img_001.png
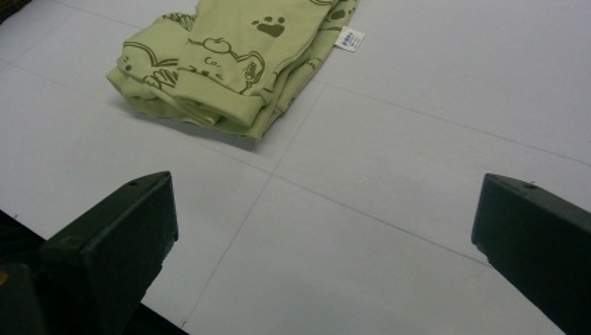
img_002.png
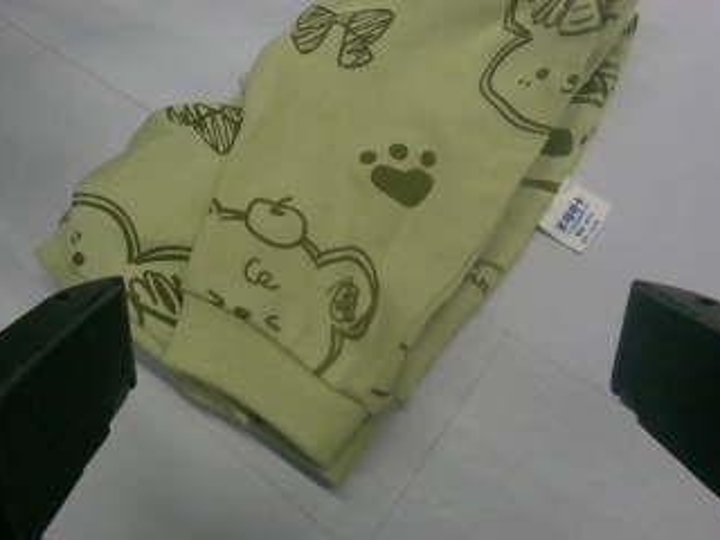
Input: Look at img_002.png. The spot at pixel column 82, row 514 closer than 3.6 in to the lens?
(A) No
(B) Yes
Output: A
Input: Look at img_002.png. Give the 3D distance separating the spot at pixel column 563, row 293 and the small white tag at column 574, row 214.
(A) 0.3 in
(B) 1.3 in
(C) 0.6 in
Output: B
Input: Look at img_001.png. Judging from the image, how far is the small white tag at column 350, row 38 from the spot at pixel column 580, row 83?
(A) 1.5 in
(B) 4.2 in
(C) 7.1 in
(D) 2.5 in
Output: C
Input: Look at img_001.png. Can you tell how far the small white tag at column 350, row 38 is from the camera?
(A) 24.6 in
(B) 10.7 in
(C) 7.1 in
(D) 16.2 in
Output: B
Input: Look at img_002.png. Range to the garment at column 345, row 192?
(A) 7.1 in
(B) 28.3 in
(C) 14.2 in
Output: A
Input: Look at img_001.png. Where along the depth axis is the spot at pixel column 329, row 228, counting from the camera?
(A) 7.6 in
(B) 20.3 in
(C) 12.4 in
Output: A
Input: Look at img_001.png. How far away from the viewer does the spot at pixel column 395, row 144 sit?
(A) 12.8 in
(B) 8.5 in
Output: B
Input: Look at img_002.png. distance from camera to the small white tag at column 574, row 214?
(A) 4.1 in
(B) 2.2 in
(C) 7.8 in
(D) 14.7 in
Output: C
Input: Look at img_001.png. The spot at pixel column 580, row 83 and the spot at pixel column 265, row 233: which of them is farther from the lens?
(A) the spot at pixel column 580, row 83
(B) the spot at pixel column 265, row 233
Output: A
